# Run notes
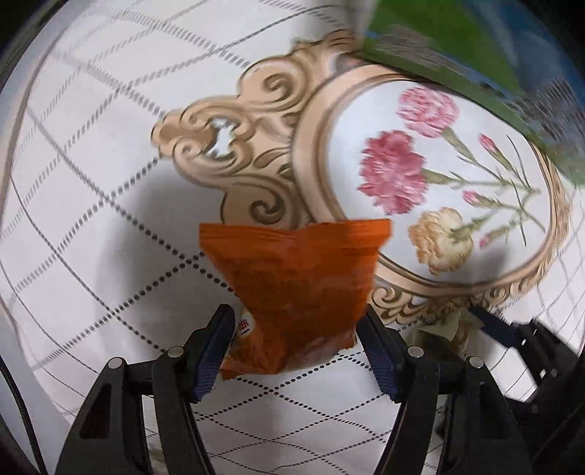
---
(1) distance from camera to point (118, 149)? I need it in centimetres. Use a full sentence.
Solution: The depth of point (118, 149) is 10.1 cm.
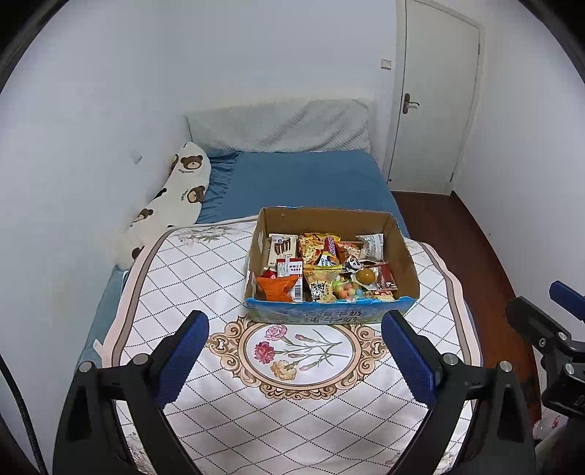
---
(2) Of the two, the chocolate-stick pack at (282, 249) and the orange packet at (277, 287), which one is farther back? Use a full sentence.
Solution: In terms of distance to the camera, between the chocolate-stick pack at (282, 249) and the orange packet at (277, 287) the larger belongs to the chocolate-stick pack.
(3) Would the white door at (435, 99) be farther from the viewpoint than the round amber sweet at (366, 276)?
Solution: yes
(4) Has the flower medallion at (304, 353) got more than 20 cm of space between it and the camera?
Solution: yes
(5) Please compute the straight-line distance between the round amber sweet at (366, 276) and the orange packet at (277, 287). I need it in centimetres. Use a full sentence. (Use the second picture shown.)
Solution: The distance from the round amber sweet at (366, 276) to the orange packet at (277, 287) is 21.1 cm.
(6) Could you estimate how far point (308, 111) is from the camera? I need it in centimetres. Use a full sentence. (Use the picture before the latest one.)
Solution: From the look of it, point (308, 111) is 10.7 cm from the camera.
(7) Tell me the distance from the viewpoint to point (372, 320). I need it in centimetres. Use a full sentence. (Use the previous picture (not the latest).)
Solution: Measured from the camera, point (372, 320) is 9.2 cm away.
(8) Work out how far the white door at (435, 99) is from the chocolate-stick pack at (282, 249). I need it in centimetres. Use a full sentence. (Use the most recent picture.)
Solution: Between the white door at (435, 99) and the chocolate-stick pack at (282, 249), the distance is 206.8 cm.
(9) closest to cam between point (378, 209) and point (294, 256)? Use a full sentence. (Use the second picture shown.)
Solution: Of point (294, 256) and point (378, 209), the one nearer the lens is point (294, 256).
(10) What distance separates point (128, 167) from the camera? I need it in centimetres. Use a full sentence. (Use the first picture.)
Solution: The depth at point (128, 167) is 10.4 cm.
